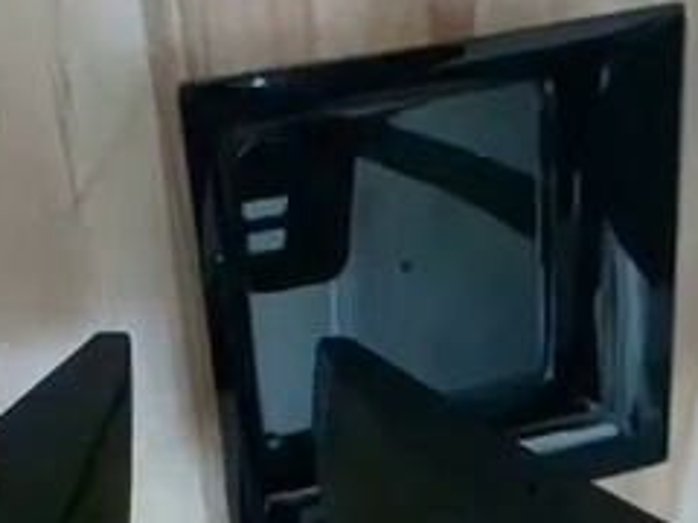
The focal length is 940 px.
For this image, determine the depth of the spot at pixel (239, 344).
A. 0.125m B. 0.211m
A
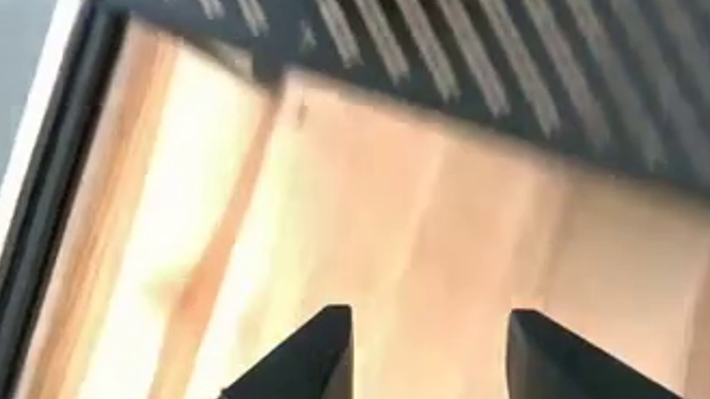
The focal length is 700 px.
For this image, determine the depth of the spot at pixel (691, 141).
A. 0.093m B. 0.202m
B
